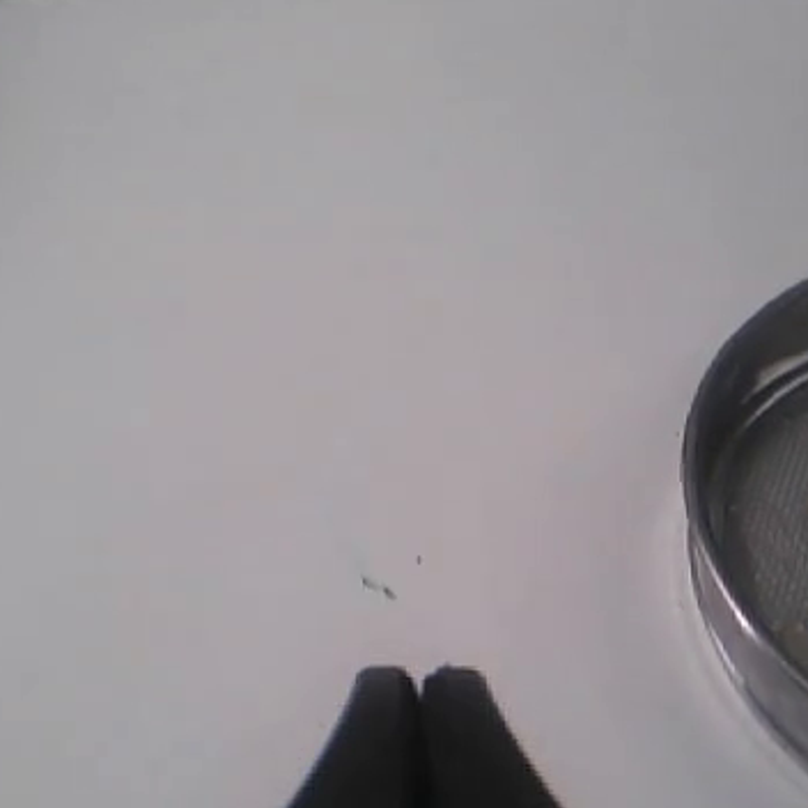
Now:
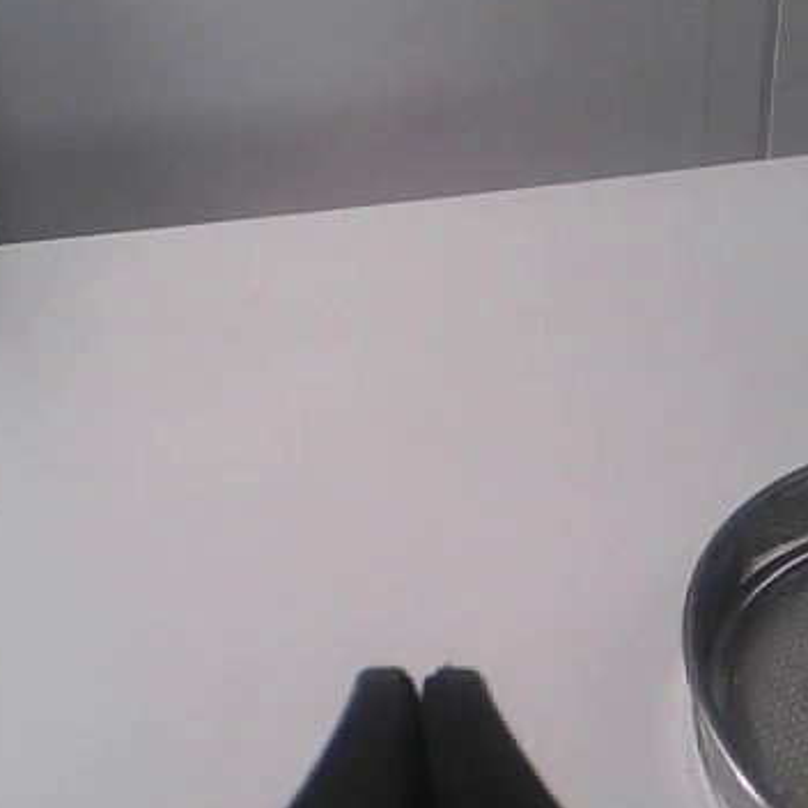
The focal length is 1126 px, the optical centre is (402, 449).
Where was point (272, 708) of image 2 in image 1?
[237, 537]
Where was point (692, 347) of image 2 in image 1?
[694, 132]
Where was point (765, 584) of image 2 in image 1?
[769, 404]
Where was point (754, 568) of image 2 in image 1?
[757, 386]
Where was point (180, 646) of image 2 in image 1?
[136, 468]
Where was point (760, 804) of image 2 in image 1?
[758, 643]
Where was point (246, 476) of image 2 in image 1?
[204, 279]
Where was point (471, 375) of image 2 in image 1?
[450, 164]
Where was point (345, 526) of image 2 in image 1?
[313, 337]
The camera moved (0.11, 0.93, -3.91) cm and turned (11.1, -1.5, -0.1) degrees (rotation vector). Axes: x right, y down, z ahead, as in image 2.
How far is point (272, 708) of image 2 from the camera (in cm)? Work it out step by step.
In image 1: (237, 537)
Lens distortion: small
Without the rotation = (237, 537) rotated by (-11.1, 1.5, 0.1) degrees = (262, 762)
Parallax in y = 762 - 708 = 54 px
Pixels from centre = 762 - 449 = 313 px
Depth = (focal length * move down - pixels from centre * move ahead) / parallax = (1126 * 0.93 - 313 * (-3.91)) / 54 = (1047.18 - (-1223.83)) / 54 = 2271.01 / 54 = 42.1 cm
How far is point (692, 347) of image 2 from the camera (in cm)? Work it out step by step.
In image 1: (694, 132)
Lens distortion: small
Without the rotation = (694, 132) rotated by (-11.1, 1.5, 0.1) degrees = (715, 357)
Parallax in x = 715 - 692 = 23 px
Pixels from centre = 715 - 402 = 313 px
Depth = (focal length * move right - pixels from centre * move ahead) / parallax = (1126 * 0.11 - 313 * (-3.91)) / 23 = (123.86 - (-1223.83)) / 23 = 1347.69 / 23 = 58.6 cm
